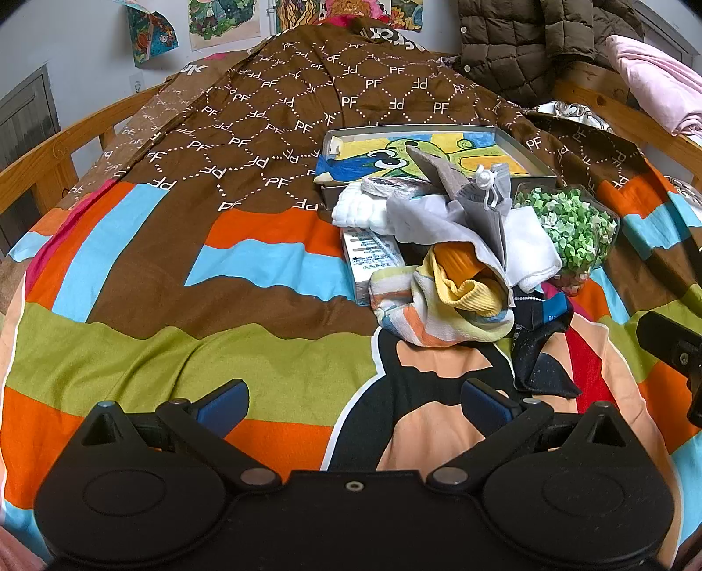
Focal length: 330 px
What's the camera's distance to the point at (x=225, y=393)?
Its depth is about 115 millimeters.
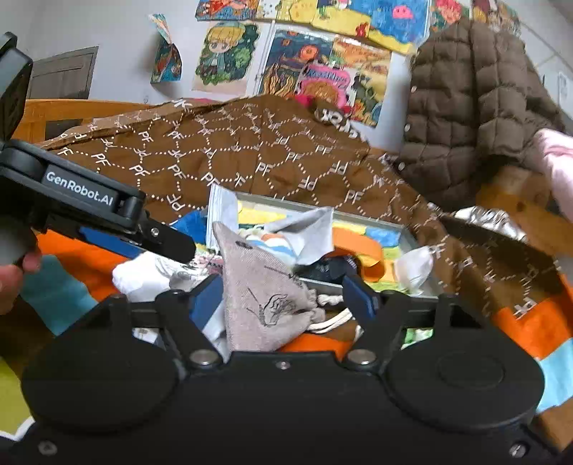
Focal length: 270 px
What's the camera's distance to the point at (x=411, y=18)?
Its depth is about 786 millimeters.
